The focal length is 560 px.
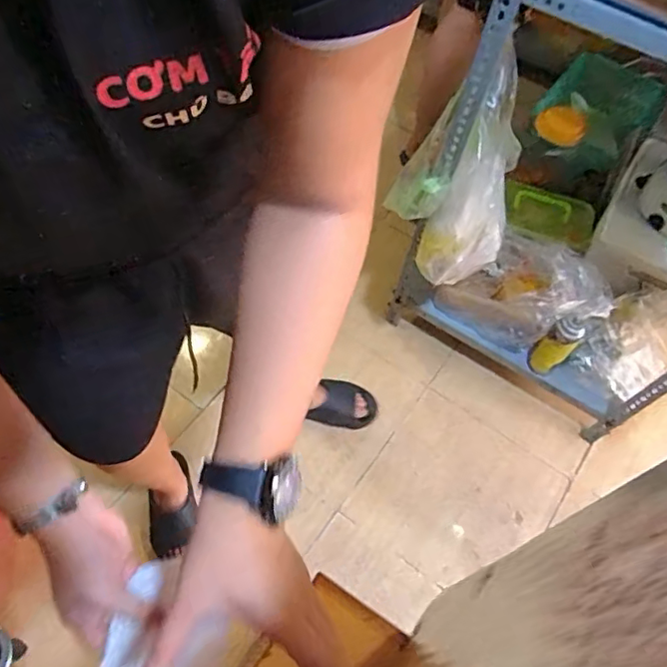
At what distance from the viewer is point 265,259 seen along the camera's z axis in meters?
0.379

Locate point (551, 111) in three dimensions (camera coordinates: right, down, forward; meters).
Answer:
(0.562, -0.567, 1.507)

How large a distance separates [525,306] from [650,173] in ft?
1.465

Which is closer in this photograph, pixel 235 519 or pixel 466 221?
pixel 235 519

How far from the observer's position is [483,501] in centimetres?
126.0

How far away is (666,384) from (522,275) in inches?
15.82

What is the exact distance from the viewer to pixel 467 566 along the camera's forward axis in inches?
46.52

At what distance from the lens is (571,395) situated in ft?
4.366

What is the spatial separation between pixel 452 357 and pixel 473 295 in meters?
0.183

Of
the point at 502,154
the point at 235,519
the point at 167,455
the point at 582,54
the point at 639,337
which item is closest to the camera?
the point at 235,519

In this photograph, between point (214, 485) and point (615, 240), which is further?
point (615, 240)

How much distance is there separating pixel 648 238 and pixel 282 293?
1190mm

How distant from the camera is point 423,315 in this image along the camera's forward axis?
1446 mm

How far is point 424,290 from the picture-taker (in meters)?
1.432

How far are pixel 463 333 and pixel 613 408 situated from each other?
1.226 feet

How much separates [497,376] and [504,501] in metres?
0.320

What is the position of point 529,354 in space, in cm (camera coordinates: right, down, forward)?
(46.4, 5.6, 133.6)

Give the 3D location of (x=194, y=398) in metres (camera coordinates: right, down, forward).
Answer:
(-0.329, 0.158, 1.296)

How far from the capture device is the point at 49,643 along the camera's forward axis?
1.127 metres

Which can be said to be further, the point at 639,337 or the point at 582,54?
the point at 582,54

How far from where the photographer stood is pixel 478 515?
1245 mm

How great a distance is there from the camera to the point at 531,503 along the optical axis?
1.260 metres

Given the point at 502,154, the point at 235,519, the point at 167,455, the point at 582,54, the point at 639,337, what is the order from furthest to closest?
1. the point at 582,54
2. the point at 639,337
3. the point at 167,455
4. the point at 502,154
5. the point at 235,519
